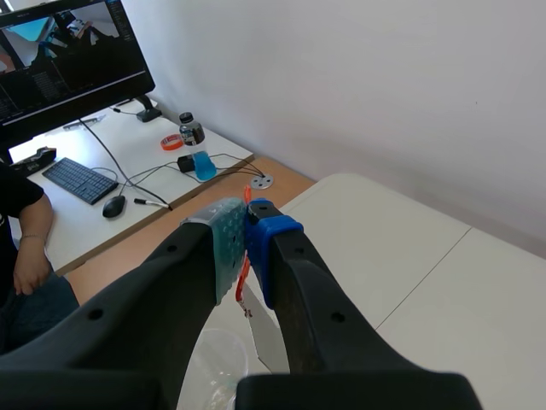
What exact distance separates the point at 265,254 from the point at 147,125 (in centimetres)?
155.6

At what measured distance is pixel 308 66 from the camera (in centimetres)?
78.7

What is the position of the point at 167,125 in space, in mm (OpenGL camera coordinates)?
(-488, 345, -1474)

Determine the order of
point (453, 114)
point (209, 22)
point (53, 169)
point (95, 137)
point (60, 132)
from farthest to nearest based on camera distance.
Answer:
point (60, 132), point (95, 137), point (53, 169), point (209, 22), point (453, 114)

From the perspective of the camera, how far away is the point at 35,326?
104.7 cm

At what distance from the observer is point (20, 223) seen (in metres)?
0.99

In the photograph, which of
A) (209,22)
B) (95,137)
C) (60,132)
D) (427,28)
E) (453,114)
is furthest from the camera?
(60,132)

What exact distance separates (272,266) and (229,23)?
38.65 inches

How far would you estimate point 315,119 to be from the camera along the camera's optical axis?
87.0cm

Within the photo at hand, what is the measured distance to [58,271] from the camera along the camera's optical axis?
902 millimetres

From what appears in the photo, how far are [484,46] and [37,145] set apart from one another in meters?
1.76

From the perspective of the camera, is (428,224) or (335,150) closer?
(428,224)

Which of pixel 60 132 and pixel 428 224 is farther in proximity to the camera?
pixel 60 132

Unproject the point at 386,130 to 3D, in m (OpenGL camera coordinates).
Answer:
(0.232, 0.156, -0.715)

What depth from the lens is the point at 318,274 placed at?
8.1 centimetres

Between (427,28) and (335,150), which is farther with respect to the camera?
(335,150)

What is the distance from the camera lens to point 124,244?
949 millimetres

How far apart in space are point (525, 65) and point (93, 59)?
1294mm

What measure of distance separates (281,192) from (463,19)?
626 mm

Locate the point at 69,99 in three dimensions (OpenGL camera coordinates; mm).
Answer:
(-761, 378, -1204)

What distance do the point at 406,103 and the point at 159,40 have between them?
1076 millimetres

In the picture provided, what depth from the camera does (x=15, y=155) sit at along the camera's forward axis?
1473 millimetres

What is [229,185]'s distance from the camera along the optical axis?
107.7 centimetres
